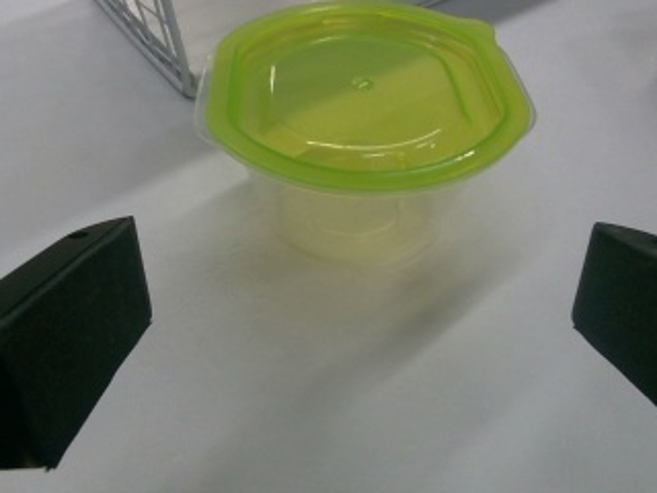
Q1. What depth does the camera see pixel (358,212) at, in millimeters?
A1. about 194 mm

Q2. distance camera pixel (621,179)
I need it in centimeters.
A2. about 20.9 cm

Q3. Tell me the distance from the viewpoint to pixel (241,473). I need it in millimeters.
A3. about 133 mm

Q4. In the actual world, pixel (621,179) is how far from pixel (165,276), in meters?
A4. about 0.210 m

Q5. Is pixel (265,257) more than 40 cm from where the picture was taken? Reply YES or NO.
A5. NO

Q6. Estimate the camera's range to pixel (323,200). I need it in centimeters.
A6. about 19.8 cm

